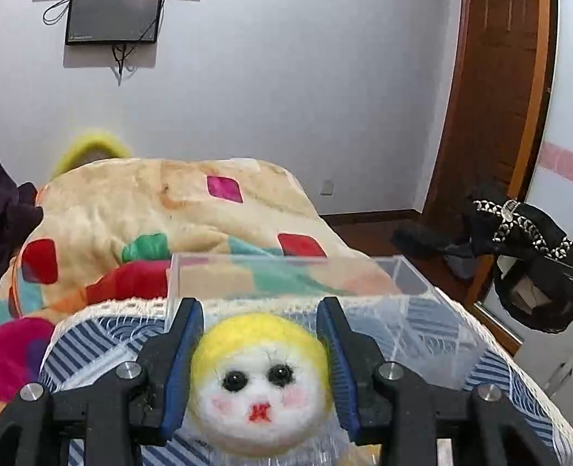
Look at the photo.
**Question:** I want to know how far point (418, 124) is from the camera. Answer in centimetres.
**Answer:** 210.5 cm

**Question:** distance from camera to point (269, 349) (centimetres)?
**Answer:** 9.3 cm

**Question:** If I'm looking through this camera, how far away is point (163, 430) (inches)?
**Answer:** 2.5 in

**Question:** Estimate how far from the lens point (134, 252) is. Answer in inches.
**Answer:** 22.5 in

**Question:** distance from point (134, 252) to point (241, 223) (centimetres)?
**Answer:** 22.1 cm

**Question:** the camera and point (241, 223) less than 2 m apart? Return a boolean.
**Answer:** True

